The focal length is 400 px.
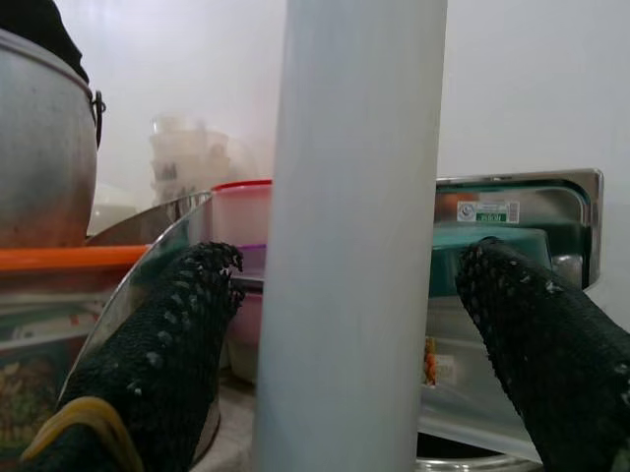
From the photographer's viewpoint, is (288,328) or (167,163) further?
(167,163)

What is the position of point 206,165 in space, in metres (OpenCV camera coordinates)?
(-0.248, -0.147, 0.907)

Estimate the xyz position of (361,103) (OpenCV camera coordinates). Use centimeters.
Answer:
(0.9, -2.6, 8.1)

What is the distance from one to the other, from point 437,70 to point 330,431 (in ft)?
0.257

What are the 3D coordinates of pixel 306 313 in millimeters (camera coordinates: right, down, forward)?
(-2, 17, 80)

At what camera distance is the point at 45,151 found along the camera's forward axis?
0.417 m

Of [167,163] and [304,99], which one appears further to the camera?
[167,163]

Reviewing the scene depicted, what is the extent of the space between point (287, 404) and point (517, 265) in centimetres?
5.4

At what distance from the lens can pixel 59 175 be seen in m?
0.448

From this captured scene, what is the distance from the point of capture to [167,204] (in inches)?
26.63

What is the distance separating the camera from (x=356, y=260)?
0.263ft

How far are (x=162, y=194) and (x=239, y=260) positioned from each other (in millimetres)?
899

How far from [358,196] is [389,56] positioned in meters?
0.030

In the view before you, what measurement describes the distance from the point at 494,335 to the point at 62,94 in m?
0.488

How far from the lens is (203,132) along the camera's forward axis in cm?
90.3

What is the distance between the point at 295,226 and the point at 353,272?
16 millimetres

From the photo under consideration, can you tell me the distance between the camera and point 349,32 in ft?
0.267

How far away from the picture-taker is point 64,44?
0.447 metres

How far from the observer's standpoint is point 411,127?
84mm

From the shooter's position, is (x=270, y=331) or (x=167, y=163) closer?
(x=270, y=331)

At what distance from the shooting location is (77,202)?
1.588 ft
